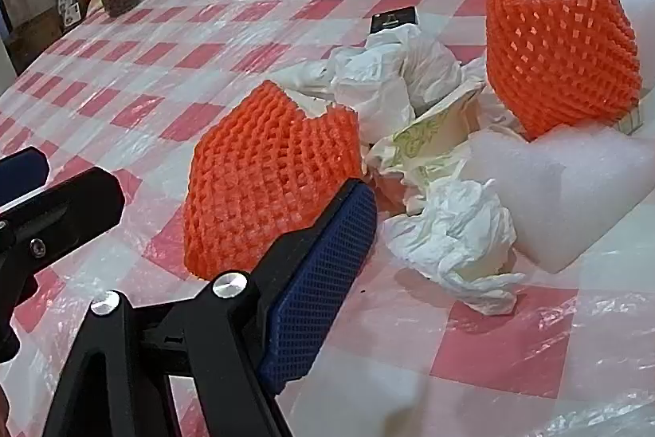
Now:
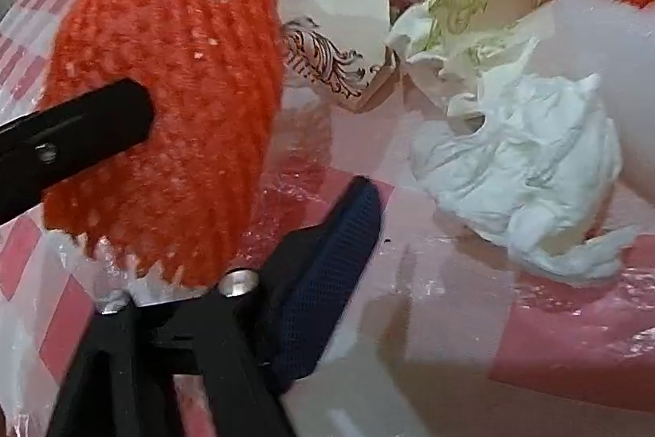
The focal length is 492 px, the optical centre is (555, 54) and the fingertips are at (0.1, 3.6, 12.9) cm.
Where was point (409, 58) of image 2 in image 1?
[382, 171]
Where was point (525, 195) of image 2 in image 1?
[448, 247]
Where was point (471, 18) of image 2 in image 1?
[421, 147]
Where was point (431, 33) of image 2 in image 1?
[395, 156]
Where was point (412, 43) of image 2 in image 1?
[383, 161]
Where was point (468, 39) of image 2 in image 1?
[419, 161]
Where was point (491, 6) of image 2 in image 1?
[434, 138]
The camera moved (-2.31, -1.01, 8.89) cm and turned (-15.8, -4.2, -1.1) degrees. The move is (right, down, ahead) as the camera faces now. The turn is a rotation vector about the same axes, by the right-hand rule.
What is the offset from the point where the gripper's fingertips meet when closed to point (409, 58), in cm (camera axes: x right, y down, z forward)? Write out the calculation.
In image 1: (382, 171)
Lens distortion: too large to triangulate
Depth by eye ≈ 16.2 cm
Right of the camera = (x - centre x) · depth / focal length = (409 - 555) · 16.2 / 492 = -4.8 cm
Down from the camera = (y - centre y) · depth / focal length = (58 - 54) · 16.2 / 492 = 0.1 cm
Offset = (right, down, depth) - fingertips = (-4.8, 0.1, 16.2) - (0.1, 3.6, 12.9) = (-4.9, -3.5, 3.3) cm
Between the fingers? no
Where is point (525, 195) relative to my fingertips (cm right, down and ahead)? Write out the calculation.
In image 1: (448, 247)
Lens distortion: too large to triangulate
Depth by eye ≈ 11.2 cm
Right of the camera = (x - centre x) · depth / focal length = (525 - 555) · 11.2 / 492 = -0.7 cm
Down from the camera = (y - centre y) · depth / focal length = (195 - 54) · 11.2 / 492 = 3.2 cm
Offset = (right, down, depth) - fingertips = (-0.7, 3.2, 11.2) - (0.1, 3.6, 12.9) = (-0.8, -0.4, -1.7) cm
Between the fingers? yes
